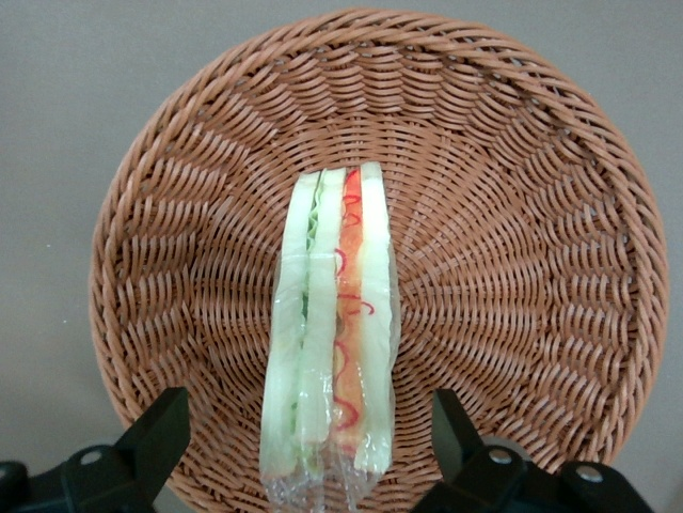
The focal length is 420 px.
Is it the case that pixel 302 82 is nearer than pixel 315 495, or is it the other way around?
pixel 315 495

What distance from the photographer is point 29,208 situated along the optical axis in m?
0.261

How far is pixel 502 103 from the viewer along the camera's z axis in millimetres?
207

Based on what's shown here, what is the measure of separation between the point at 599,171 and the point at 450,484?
0.576 feet

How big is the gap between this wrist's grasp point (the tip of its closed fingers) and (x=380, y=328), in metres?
0.037

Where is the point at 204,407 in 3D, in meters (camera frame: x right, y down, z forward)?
(-0.085, 0.089, 0.252)

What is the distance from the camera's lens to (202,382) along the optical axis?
256mm

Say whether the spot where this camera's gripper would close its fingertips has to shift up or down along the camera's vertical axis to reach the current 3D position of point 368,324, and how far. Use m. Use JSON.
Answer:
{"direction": "up", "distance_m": 0.028}

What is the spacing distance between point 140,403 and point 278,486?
0.125 meters

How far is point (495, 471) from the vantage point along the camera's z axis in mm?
98

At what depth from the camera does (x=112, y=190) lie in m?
0.205

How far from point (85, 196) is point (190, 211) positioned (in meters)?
0.079

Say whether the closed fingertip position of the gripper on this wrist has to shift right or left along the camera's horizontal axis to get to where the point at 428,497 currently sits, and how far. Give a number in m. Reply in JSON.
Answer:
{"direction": "right", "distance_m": 0.029}

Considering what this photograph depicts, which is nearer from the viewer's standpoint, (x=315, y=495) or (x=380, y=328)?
(x=315, y=495)

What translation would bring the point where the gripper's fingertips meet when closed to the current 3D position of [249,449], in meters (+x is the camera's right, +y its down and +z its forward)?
(-0.047, 0.064, 0.094)

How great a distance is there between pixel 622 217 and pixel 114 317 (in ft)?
0.864

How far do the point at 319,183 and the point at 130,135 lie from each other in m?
0.133

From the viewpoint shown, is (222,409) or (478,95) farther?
(222,409)

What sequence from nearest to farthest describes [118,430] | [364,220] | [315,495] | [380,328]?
1. [315,495]
2. [380,328]
3. [364,220]
4. [118,430]

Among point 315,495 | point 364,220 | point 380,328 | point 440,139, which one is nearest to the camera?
point 315,495

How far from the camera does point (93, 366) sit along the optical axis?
0.275 m

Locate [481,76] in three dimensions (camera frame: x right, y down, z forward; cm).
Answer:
(6.7, -9.0, 20.0)

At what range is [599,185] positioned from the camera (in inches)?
7.96

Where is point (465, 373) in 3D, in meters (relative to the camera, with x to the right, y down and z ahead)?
(0.075, 0.069, 0.256)

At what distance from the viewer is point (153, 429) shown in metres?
0.121

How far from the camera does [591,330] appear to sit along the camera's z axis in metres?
0.227

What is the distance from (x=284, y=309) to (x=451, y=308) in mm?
121
